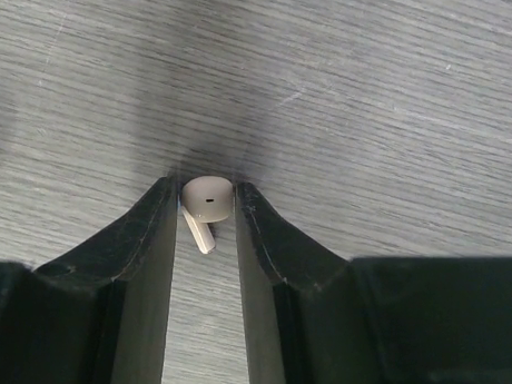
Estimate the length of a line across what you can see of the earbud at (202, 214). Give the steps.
True span ≈ 1.5 cm
Opposite edges: (184, 214), (228, 214)
Span in pixels = 228 − 184 = 44 px
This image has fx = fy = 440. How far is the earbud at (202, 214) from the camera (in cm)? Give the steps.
Depth = focal length × true span ÷ span in pixels = 440 × 1.5 ÷ 44 = 15.0 cm
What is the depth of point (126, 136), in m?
0.144
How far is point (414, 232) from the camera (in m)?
0.156
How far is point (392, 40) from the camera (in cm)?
13.0
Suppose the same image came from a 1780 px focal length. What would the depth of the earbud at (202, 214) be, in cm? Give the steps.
Depth = focal length × true span ÷ span in pixels = 1780 × 1.5 ÷ 44 = 60.7 cm
